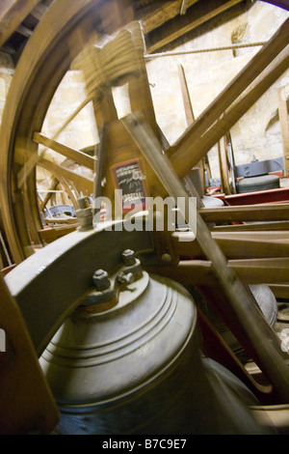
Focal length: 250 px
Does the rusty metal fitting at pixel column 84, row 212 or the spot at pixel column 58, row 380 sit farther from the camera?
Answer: the rusty metal fitting at pixel column 84, row 212
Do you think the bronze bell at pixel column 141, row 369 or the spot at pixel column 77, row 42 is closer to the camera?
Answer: the bronze bell at pixel column 141, row 369
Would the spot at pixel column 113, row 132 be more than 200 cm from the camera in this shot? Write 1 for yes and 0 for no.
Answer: 0
